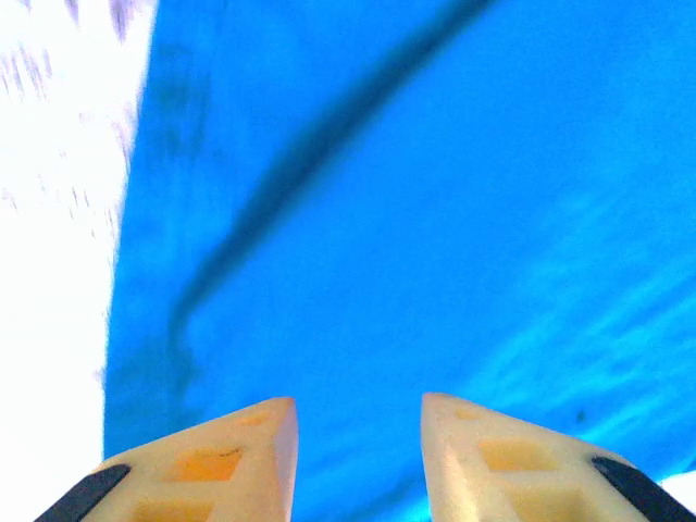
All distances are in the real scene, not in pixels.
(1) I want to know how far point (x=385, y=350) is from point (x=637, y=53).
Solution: around 200 millimeters
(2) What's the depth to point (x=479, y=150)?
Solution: around 189 millimeters
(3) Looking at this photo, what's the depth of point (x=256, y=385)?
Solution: around 166 millimeters
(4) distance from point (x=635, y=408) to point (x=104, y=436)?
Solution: around 295 millimeters
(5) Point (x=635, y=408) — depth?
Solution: around 267 millimeters
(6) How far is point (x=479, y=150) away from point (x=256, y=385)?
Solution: around 138 millimeters
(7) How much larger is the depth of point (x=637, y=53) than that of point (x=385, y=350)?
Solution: around 30 millimeters
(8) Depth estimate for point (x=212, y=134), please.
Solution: around 146 millimeters
